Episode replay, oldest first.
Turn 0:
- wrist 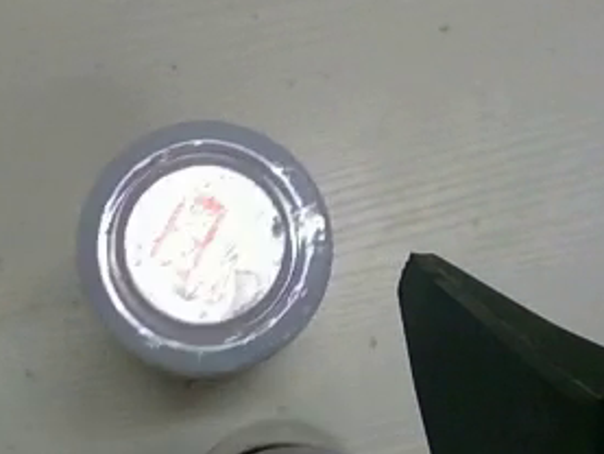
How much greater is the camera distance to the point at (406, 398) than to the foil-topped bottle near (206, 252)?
92 millimetres
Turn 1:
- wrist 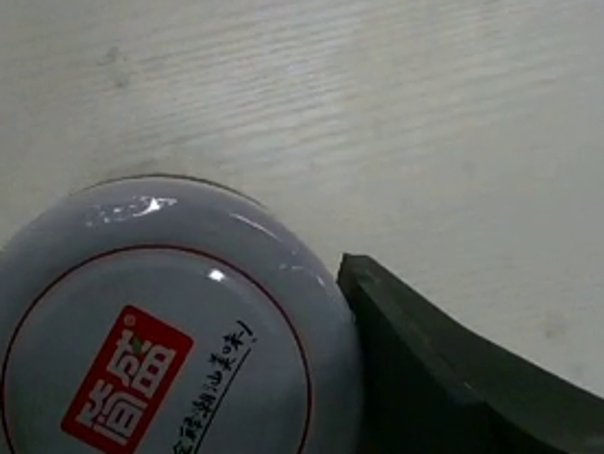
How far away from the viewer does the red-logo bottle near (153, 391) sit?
116 millimetres
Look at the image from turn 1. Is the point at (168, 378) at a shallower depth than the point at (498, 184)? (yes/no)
Yes
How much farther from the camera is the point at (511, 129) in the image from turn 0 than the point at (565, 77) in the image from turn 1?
65 millimetres
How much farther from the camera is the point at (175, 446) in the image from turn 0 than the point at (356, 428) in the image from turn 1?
165 millimetres
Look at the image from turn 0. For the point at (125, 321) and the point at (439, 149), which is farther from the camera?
The point at (439, 149)
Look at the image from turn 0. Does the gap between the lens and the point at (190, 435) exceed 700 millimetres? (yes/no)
No
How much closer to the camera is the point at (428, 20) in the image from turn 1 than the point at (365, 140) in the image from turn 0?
64 millimetres
